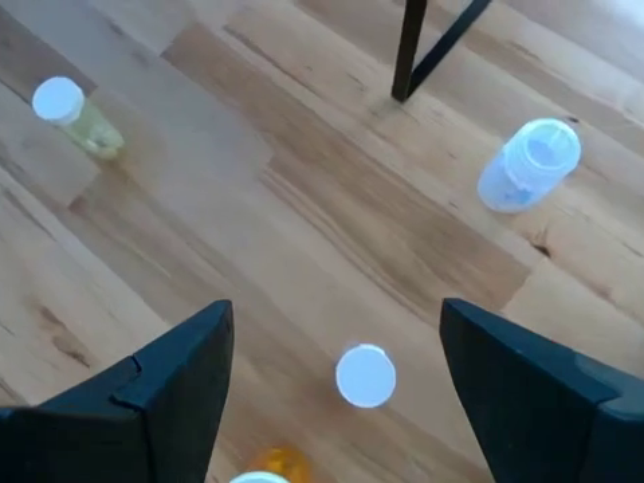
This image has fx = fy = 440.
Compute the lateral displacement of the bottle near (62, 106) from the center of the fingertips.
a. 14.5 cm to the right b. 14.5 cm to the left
b. 14.5 cm to the left

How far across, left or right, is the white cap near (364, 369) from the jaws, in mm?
16 mm to the right

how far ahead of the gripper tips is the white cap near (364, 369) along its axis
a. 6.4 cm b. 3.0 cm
a. 6.4 cm

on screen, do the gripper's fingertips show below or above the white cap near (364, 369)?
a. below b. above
b. above

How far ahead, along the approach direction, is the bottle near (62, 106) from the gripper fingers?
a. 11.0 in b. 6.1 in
b. 6.1 in

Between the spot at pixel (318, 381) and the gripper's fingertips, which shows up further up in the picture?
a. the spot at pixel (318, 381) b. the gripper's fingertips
b. the gripper's fingertips

